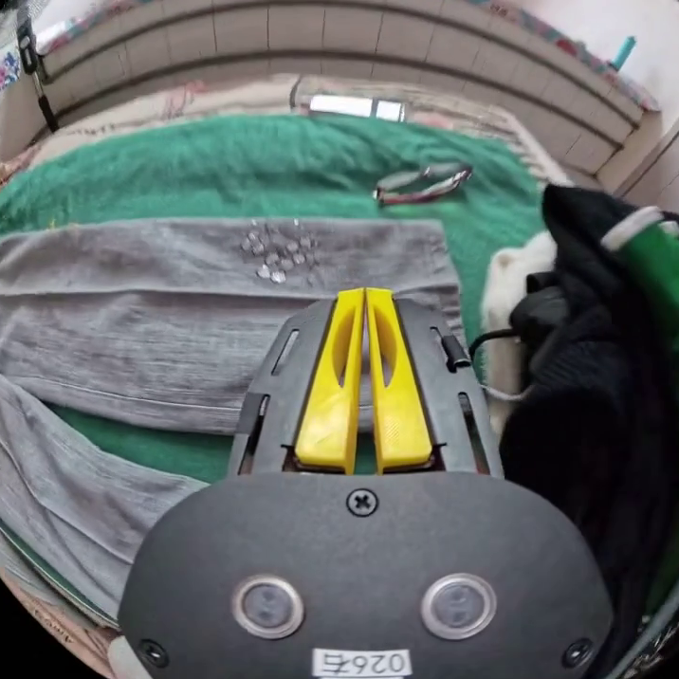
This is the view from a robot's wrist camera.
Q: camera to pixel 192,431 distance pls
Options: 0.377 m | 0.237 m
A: 0.237 m
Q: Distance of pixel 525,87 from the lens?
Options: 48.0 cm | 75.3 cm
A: 75.3 cm
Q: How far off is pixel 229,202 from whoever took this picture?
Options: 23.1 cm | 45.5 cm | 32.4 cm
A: 32.4 cm
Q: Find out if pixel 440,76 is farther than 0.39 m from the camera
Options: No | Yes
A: Yes
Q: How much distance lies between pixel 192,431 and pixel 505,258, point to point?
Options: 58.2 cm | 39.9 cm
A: 39.9 cm
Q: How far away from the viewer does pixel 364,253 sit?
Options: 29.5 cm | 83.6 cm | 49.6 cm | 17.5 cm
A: 29.5 cm
